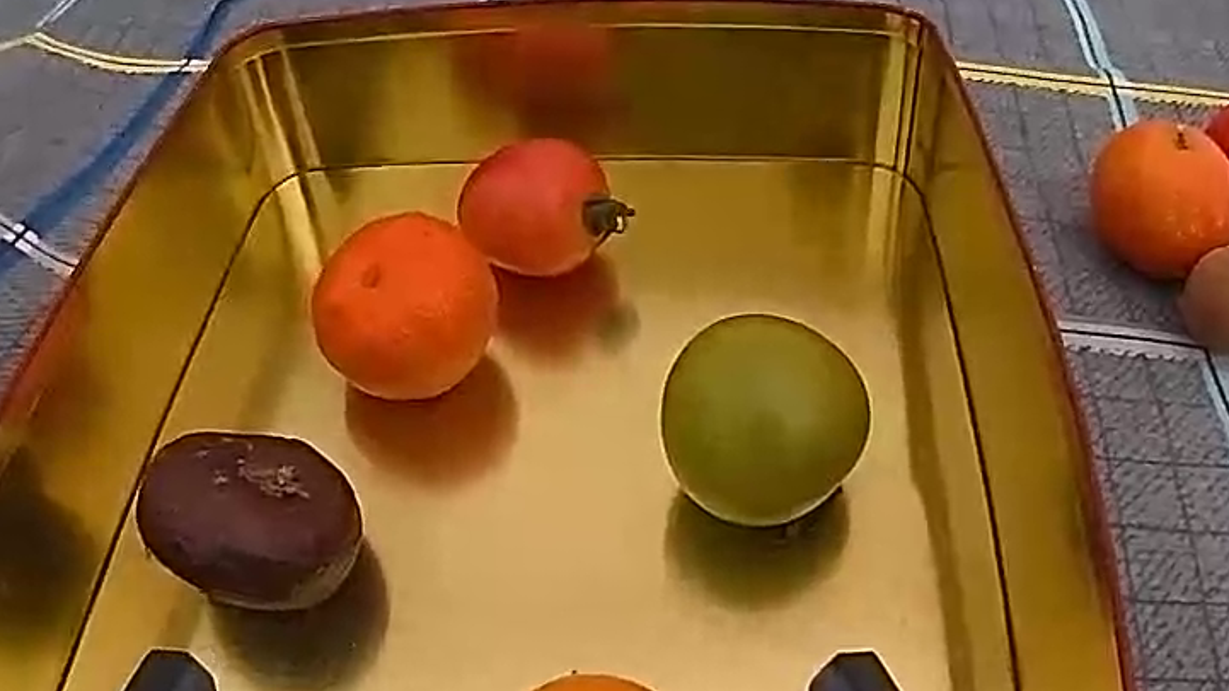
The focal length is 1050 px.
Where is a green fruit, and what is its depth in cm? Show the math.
Position in the image: (762, 417)
Edges: (701, 509), (819, 331)
Span in pixels = sqrt((819 - 701)**2 + (509 - 331)**2) = 214 px
Physical span ~ 3.8 cm
Depth = focal length * physical span / span in pixels = 1050 * 3.8 / 214 = 18.6 cm
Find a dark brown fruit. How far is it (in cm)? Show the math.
Position in the image: (251, 522)
Edges: (133, 514), (363, 531)
Span in pixels = sqrt((363 - 133)**2 + (531 - 514)**2) = 231 px
Physical span ~ 4.1 cm
Depth = focal length * physical span / span in pixels = 1050 * 4.1 / 231 = 18.6 cm
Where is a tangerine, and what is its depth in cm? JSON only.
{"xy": [404, 306], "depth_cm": 20.7}
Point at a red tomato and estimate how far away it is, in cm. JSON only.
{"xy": [537, 207], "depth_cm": 22.8}
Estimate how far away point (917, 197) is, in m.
0.241
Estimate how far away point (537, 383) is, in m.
0.227
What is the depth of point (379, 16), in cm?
24.8
